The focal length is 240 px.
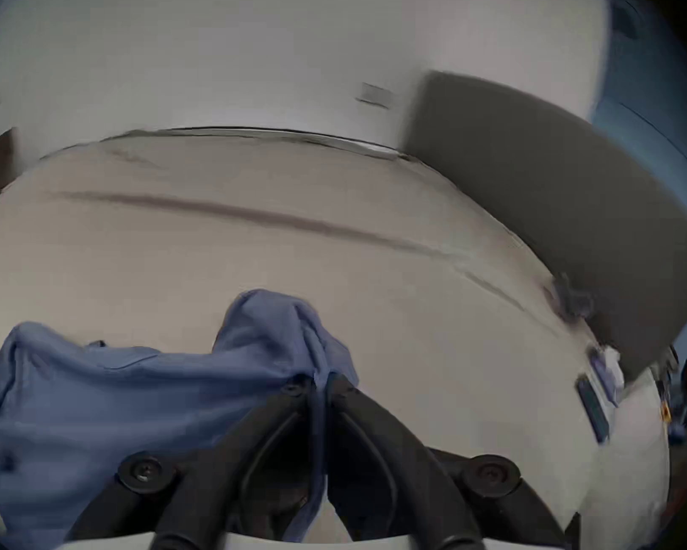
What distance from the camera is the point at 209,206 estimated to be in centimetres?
35.7

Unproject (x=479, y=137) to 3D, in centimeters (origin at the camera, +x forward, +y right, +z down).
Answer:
(72.6, 52.6, -51.0)

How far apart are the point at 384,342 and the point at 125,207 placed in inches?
19.02

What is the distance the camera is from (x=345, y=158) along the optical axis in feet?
2.42

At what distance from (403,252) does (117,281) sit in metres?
0.43

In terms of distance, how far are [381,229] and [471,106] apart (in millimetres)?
772

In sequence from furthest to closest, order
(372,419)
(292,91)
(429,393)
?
1. (292,91)
2. (429,393)
3. (372,419)

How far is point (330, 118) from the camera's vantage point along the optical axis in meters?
1.05

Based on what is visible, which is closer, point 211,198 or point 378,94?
point 211,198

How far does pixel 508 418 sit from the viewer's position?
0.22 m

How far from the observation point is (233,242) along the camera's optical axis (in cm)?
31.3

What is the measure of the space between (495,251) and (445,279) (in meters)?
0.26

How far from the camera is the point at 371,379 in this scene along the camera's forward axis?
22.8 cm

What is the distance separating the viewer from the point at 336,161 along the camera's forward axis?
0.68 meters

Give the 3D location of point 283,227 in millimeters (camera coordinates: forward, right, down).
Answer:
(366, -93, -75)

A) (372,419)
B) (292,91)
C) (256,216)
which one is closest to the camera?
(372,419)

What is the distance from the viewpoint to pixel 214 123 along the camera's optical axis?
32.51 inches

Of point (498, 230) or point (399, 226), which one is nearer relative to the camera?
point (399, 226)

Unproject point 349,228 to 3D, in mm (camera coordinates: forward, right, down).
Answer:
(413, 11, -80)

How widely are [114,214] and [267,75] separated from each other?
908 mm

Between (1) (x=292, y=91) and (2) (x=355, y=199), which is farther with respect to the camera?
(1) (x=292, y=91)

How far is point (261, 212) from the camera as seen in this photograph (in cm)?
38.2

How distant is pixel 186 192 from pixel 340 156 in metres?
0.53
